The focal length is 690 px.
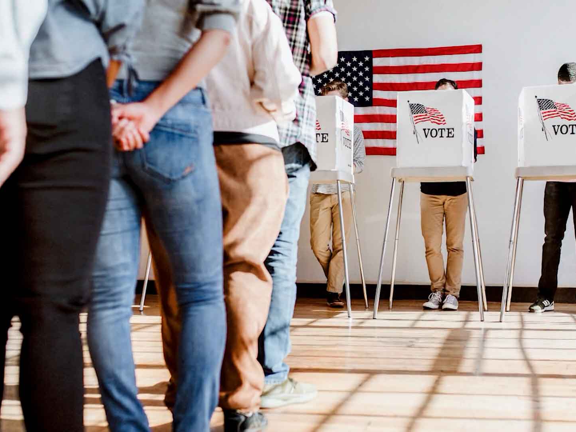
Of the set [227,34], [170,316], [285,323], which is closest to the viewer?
[227,34]

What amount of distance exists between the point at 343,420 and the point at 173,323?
480mm

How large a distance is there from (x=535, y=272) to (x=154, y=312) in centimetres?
279

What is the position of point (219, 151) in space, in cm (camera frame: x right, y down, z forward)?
(-15, -14, 148)

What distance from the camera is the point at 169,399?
1.59 metres

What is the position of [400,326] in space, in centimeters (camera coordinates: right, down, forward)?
(56, 55, 344)

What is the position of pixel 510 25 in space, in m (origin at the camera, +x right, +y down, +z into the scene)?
(1.69, -1.45, 5.24)

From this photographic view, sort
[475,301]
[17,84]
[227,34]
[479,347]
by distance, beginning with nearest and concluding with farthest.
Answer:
1. [17,84]
2. [227,34]
3. [479,347]
4. [475,301]

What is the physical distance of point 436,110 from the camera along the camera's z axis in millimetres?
3630

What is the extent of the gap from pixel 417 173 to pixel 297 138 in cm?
191

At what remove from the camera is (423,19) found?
17.7 ft

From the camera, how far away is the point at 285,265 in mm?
1784

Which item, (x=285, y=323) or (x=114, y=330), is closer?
(x=114, y=330)

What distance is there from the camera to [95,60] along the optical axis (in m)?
0.86

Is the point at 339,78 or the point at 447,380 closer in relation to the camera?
the point at 447,380

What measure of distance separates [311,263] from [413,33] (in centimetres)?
198

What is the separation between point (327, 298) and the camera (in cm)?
498

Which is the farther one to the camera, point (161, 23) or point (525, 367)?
point (525, 367)

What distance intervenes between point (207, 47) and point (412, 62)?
4602 millimetres

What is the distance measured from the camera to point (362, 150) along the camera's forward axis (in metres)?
5.08

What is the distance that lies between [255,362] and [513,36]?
14.6 ft

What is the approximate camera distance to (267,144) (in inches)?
59.2

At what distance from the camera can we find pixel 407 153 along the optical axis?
12.1 ft
